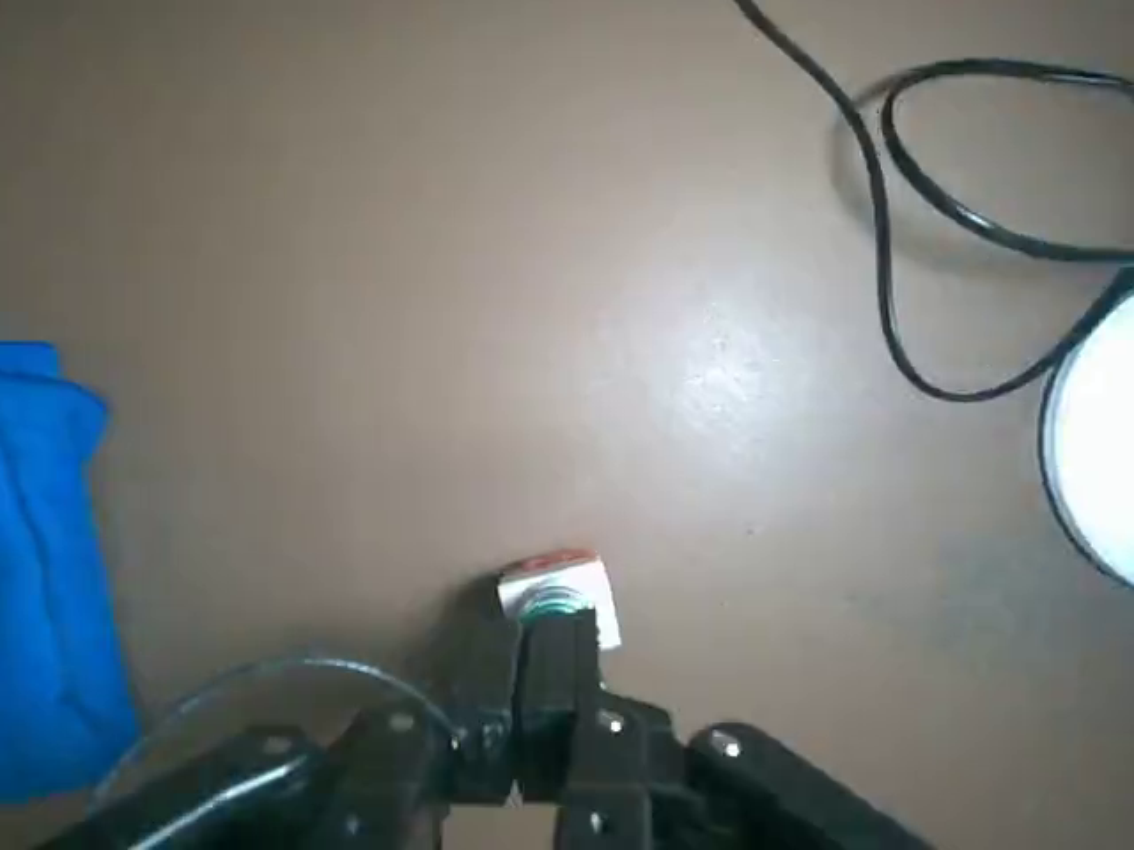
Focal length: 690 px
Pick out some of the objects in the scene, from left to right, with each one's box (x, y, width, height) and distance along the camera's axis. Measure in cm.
1. blue cloth: [0, 344, 136, 458]; 25.7 cm
2. white round lamp: [1040, 294, 94, 290]; 26.8 cm

